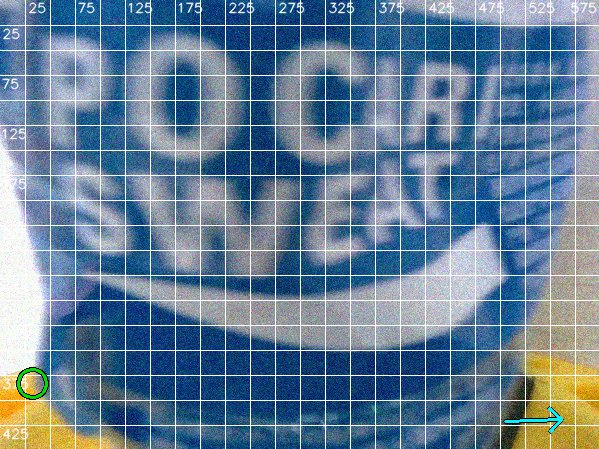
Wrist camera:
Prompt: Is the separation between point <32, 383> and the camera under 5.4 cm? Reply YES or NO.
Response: NO

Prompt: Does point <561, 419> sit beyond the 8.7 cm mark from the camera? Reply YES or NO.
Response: NO

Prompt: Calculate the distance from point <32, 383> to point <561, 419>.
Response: 9.9 cm

